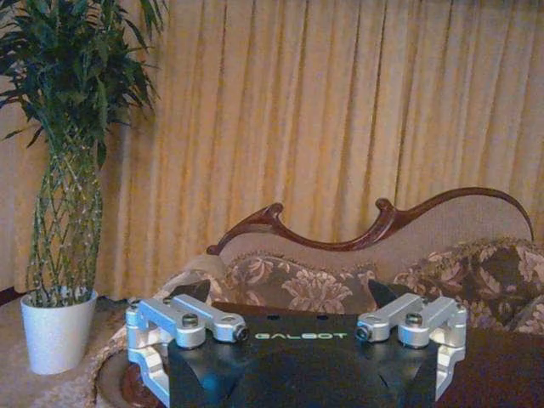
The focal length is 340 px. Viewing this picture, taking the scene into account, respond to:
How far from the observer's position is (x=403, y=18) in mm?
2133

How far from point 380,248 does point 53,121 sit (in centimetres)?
170.7

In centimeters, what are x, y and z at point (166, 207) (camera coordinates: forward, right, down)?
(230.7, -74.2, -0.5)

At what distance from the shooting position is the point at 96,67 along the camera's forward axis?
1513mm

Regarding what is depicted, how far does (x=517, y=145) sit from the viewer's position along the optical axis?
2242 millimetres

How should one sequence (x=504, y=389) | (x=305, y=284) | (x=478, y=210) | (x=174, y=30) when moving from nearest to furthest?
(x=504, y=389) < (x=305, y=284) < (x=478, y=210) < (x=174, y=30)

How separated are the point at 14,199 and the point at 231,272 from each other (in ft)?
5.875

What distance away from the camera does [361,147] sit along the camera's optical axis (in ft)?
7.236

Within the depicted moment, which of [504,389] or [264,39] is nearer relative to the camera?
[504,389]

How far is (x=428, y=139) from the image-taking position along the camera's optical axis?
2258 mm

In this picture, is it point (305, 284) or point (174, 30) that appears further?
point (174, 30)

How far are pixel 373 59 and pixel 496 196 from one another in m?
1.131

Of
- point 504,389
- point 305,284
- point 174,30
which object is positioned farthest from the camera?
point 174,30

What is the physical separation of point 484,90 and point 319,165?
3.973ft

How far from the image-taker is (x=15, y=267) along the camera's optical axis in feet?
7.610

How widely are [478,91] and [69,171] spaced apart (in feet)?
8.212

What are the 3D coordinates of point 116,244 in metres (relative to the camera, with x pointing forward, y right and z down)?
(2.291, -1.085, 0.247)

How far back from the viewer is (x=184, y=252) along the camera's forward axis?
2.346 meters

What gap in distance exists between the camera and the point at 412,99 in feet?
7.268

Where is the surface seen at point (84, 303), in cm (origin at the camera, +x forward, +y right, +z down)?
(165.1, -94.1, 47.5)

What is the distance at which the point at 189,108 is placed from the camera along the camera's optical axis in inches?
87.89

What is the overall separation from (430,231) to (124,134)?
1978mm
